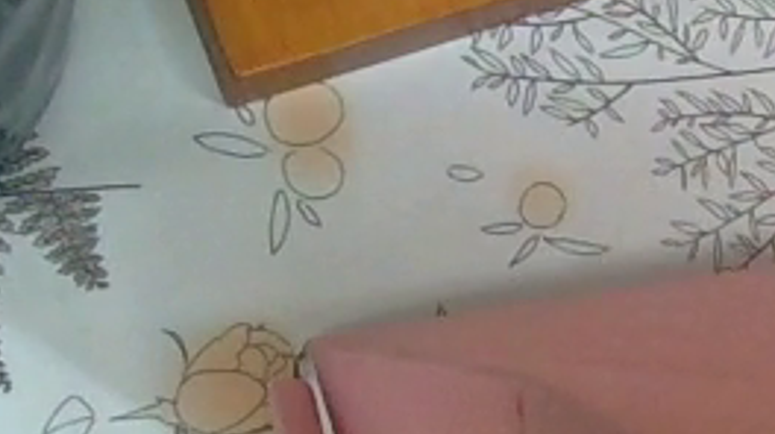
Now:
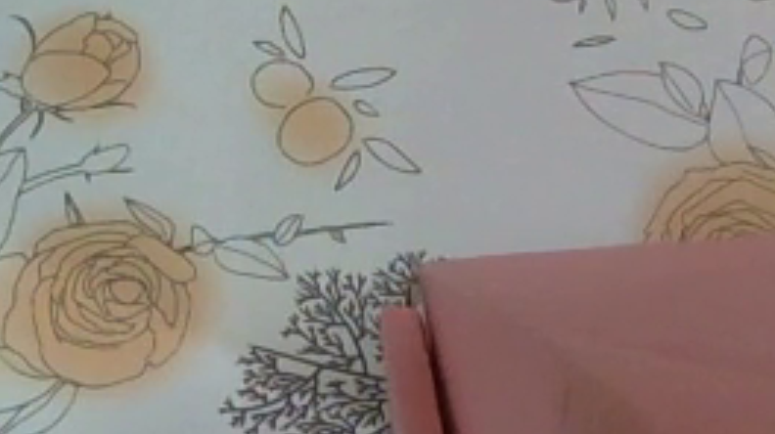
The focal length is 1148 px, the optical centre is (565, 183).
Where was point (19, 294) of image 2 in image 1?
out of view
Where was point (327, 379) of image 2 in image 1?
out of view
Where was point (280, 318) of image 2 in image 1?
out of view
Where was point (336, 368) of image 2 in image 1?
out of view
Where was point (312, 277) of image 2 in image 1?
out of view
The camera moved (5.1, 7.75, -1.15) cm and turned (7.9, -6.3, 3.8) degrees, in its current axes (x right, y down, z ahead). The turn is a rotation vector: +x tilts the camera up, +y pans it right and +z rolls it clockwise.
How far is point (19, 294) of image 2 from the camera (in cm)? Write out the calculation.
In image 1: out of view, so can't triangulate
Estimated depth: about 17.3 cm
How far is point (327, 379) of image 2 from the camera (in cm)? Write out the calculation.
In image 1: out of view, so can't triangulate
Estimated depth: about 17.9 cm
